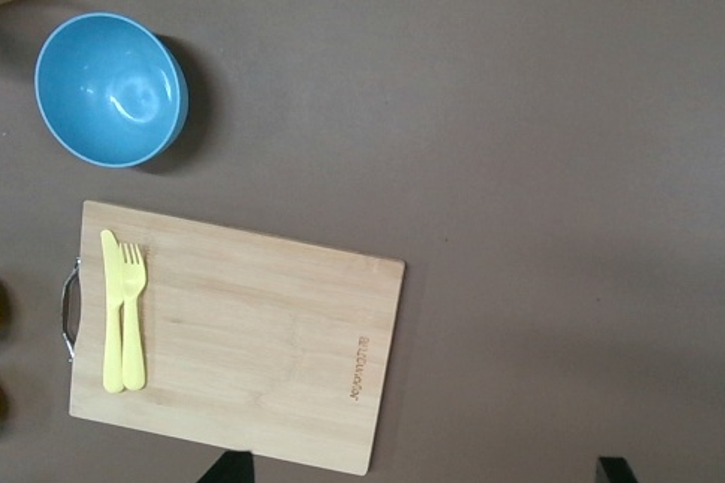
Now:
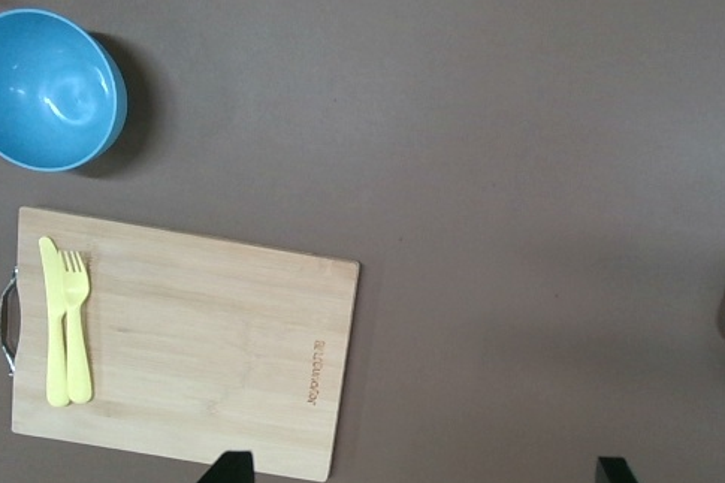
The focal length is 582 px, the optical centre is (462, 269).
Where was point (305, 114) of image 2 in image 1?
[357, 116]
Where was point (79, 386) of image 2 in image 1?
[133, 374]
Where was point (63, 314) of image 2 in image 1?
[121, 304]
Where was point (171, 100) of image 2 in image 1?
[228, 101]
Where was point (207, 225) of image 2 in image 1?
[258, 221]
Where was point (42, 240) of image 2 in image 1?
[104, 232]
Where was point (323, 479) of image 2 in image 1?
[363, 472]
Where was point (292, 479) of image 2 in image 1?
[332, 471]
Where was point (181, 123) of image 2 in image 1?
[237, 122]
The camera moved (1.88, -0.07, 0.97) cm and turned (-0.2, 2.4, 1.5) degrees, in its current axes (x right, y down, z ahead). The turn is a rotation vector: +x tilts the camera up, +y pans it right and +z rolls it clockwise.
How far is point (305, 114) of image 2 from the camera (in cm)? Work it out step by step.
Same point in image 1: (357, 116)
Lens distortion: small
Without the rotation = (357, 116) rotated by (0.2, -2.4, -1.5) degrees = (327, 116)
Disparity in x = 327 - 305 = 22 px
Pixels from centre = 327 - 462 = -135 px
Depth = (focal length * move right - pixels from centre * move ahead) / disparity = (582 * 1.88 - (-135) * 0.97) / 22 = (1094.16 - (-130.95)) / 22 = 1225.11 / 22 = 55.7 cm
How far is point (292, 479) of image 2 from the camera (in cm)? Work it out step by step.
Same point in image 1: (332, 471)
Lens distortion: small
Without the rotation = (332, 471) rotated by (0.2, -2.4, -1.5) degrees = (312, 474)
Disparity in x = 312 - 292 = 20 px
Pixels from centre = 312 - 462 = -150 px
Depth = (focal length * move right - pixels from centre * move ahead) / disparity = (582 * 1.88 - (-150) * 0.97) / 20 = (1094.16 - (-145.5)) / 20 = 1239.66 / 20 = 62.0 cm
